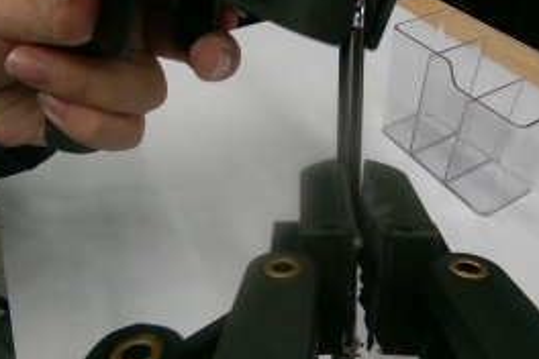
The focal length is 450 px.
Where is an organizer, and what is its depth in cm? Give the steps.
Pixel: (464, 127)
Opposite edges: (430, 172), (500, 38)
Span in pixels = √((500 - 430)² + (172 - 38)²) = 151 px
True span ≈ 11.3 cm
Distance from the camera = focal length · true span / span in pixels = 450 · 11.3 / 151 = 33.7 cm
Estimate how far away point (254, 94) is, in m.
0.449
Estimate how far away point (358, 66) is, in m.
0.092
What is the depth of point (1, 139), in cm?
18.9
